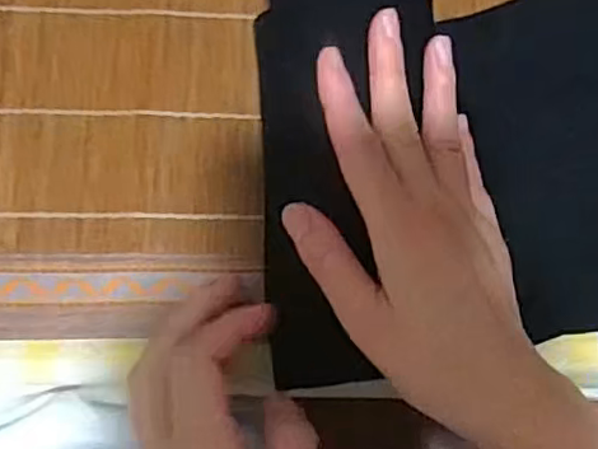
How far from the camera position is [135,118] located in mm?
361

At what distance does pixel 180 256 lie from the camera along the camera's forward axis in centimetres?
34.4

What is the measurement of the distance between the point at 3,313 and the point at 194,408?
103 millimetres

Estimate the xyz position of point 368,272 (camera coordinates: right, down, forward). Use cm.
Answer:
(2.8, 1.9, 29.1)

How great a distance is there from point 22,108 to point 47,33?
38 millimetres

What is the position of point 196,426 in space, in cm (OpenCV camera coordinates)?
(-3.7, 7.6, 27.9)

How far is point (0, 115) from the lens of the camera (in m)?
0.360

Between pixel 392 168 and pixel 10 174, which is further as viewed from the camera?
pixel 10 174

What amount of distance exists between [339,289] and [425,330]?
0.129ft

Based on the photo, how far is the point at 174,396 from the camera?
28.5cm

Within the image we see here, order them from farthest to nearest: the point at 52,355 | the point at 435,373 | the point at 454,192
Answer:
the point at 52,355 → the point at 454,192 → the point at 435,373

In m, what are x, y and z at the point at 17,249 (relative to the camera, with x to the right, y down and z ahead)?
(-0.120, 0.012, 0.343)

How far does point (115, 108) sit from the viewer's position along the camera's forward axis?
0.362 m

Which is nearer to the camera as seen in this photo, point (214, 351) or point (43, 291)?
point (214, 351)

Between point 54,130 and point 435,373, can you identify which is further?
point 54,130

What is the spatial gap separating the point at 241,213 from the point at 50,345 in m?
0.102

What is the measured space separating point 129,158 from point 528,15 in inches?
8.00

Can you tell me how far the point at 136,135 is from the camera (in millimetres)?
358

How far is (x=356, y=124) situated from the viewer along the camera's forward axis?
11.94 inches

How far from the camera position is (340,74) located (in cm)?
30.5

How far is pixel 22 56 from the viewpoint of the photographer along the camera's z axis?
1.214 feet

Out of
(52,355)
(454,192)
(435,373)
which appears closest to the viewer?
(435,373)

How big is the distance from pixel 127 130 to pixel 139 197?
0.108ft
